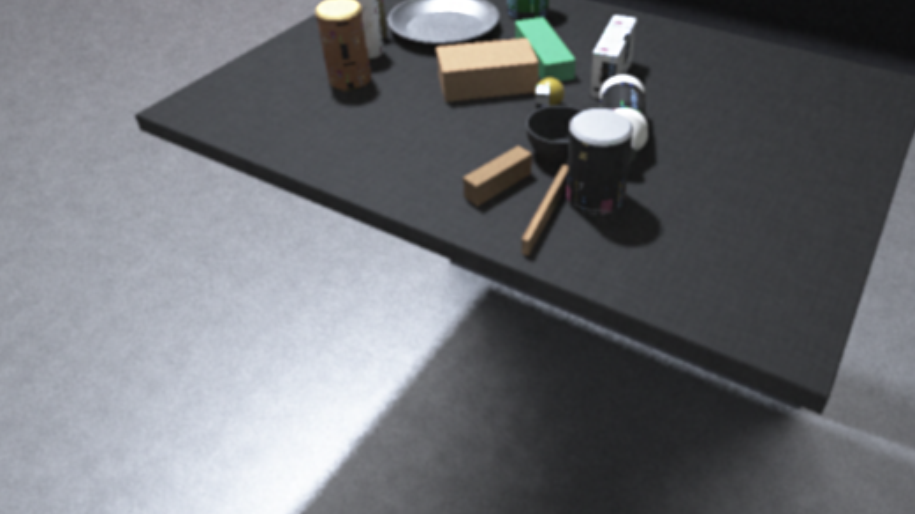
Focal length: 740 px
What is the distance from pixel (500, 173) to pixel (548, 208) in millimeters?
80 millimeters

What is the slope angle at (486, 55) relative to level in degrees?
0 deg

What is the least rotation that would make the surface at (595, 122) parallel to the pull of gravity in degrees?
90 deg

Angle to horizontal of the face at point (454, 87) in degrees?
89 deg

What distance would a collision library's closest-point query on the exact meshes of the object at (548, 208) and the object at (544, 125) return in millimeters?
19 millimeters

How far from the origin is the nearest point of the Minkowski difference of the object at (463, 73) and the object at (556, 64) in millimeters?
9 millimeters

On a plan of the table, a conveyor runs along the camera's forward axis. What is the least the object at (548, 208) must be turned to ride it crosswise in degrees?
66 deg

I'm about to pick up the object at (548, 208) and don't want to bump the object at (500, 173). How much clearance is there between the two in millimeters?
42 millimeters

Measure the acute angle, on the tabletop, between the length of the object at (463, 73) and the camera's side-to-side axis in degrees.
8 deg

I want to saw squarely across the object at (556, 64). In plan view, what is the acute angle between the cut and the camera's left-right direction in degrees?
11 deg

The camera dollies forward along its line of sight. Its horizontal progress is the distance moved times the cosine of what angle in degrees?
43 deg

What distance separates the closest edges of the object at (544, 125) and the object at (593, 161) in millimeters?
26 millimeters

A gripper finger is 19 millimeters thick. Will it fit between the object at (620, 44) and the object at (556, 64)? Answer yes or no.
yes

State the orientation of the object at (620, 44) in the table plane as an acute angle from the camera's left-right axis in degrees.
68 deg

